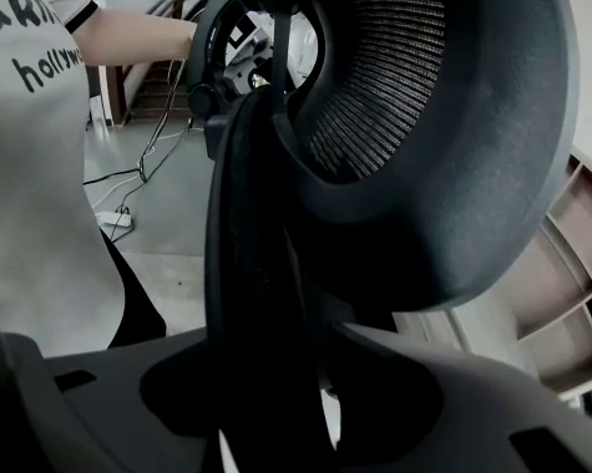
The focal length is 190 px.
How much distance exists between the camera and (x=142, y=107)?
165.2 cm

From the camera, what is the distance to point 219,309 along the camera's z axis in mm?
76

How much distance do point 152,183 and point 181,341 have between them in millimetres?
1437

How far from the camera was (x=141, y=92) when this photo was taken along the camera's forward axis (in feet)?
5.402

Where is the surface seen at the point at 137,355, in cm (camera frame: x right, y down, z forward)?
(-6.9, 5.3, 6.0)

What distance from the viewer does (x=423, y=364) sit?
65 millimetres

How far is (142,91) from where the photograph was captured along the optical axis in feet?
5.447

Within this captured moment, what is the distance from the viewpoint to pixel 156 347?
67 millimetres

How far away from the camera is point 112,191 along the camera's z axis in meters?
0.937

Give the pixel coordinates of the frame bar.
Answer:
[247, 240]

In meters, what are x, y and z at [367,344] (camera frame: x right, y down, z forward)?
(0.036, 0.055, 0.086)

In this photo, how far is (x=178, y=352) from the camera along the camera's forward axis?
0.216 ft
